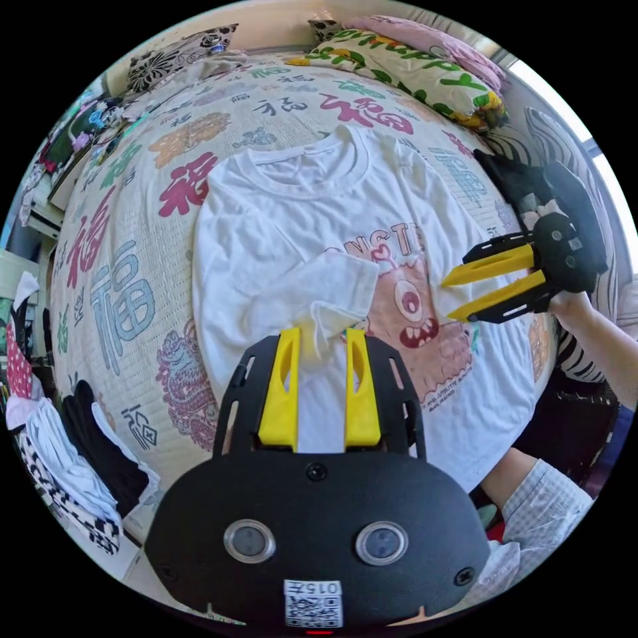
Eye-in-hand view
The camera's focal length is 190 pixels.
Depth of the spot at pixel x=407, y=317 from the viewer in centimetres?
18.8 cm.
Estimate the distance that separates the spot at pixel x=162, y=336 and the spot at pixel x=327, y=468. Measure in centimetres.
About 20.6 cm.
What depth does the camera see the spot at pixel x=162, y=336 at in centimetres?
15.5 cm.
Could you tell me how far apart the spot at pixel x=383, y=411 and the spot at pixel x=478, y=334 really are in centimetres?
Just about 22.7 cm.
